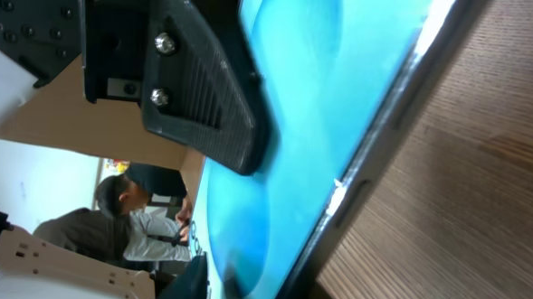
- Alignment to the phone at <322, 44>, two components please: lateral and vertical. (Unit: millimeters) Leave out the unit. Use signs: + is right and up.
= (15, 68)
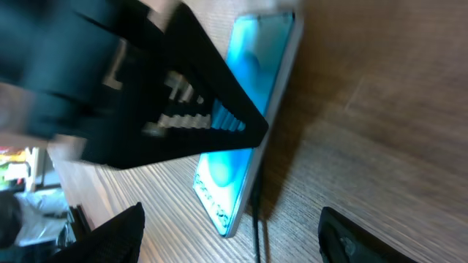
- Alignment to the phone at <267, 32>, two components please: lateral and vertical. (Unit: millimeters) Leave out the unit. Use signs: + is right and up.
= (20, 66)
